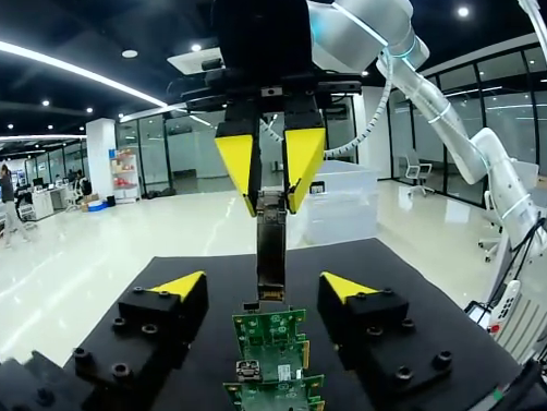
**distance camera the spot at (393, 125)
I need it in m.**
around 4.85 metres

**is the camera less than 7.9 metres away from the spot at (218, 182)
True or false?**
true

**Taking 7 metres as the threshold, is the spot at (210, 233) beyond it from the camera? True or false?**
false

